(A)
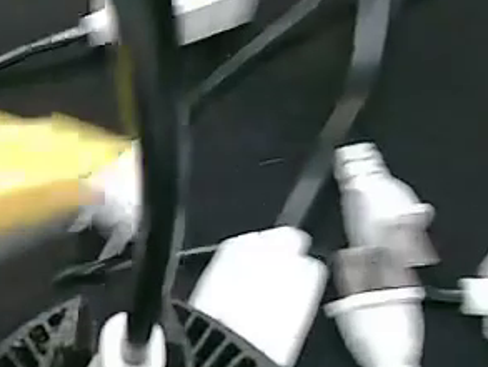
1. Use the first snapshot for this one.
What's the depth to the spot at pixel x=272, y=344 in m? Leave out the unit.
0.21
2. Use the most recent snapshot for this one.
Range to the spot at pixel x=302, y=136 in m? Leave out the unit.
0.27
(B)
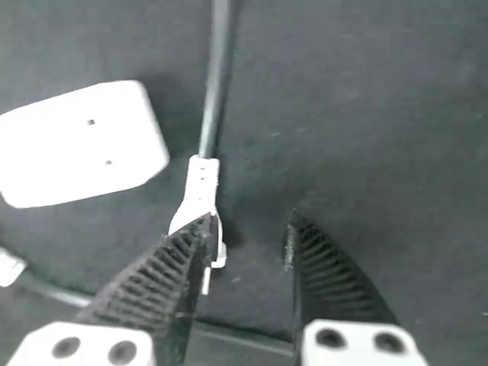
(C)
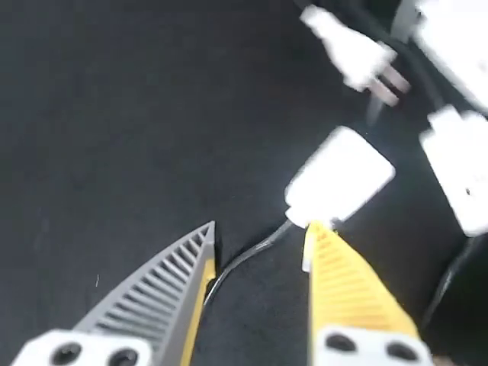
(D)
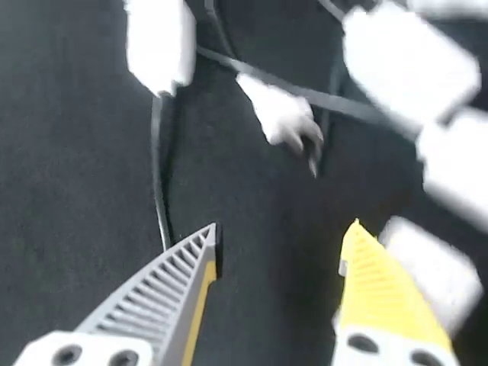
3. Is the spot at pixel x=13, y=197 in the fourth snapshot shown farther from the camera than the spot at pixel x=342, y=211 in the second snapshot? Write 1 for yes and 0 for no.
1
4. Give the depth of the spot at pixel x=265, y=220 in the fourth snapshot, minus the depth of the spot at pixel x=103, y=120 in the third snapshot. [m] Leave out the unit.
-0.04
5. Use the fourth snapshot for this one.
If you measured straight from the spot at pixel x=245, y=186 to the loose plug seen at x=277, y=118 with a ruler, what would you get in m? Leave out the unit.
0.03
